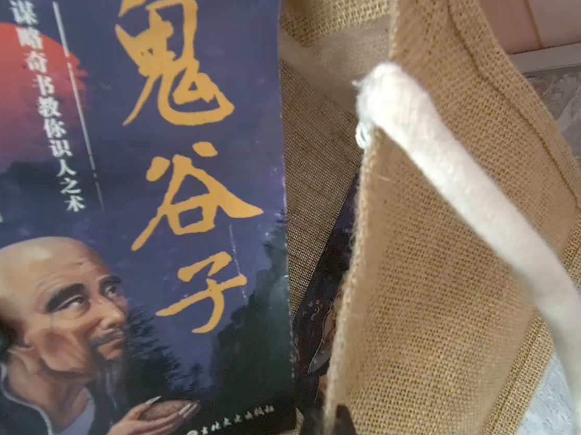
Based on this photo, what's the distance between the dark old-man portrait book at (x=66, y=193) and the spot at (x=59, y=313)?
~3.5 cm
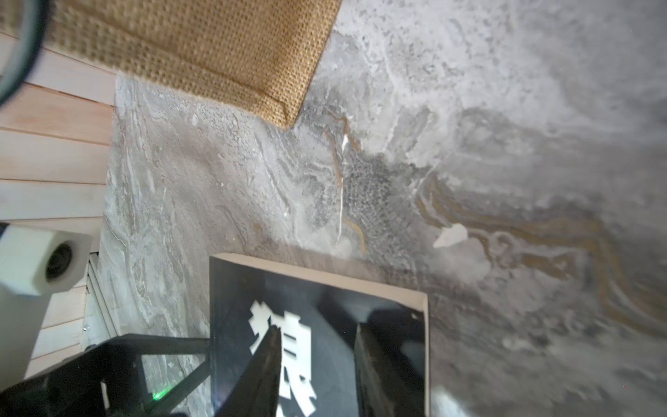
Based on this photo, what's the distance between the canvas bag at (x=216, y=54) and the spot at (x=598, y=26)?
~13.1 cm
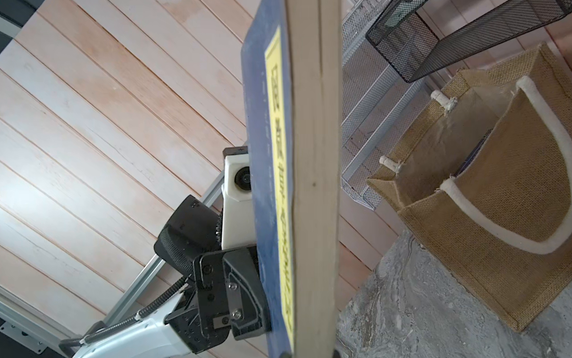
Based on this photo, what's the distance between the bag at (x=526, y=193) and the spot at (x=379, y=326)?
~39.4 cm
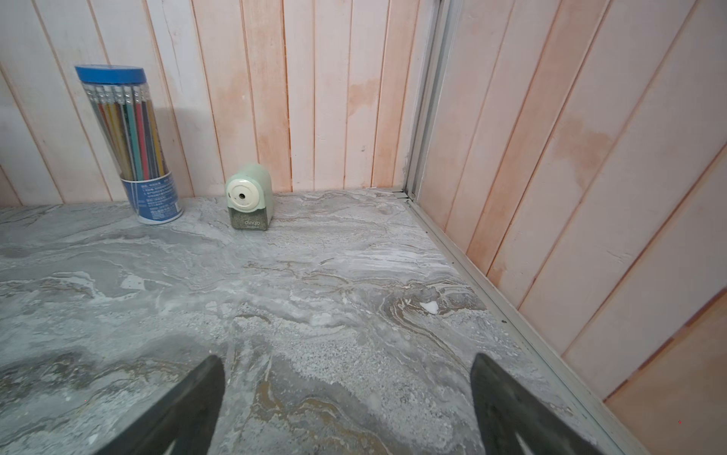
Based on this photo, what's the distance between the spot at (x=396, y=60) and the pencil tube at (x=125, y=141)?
~45.7 cm
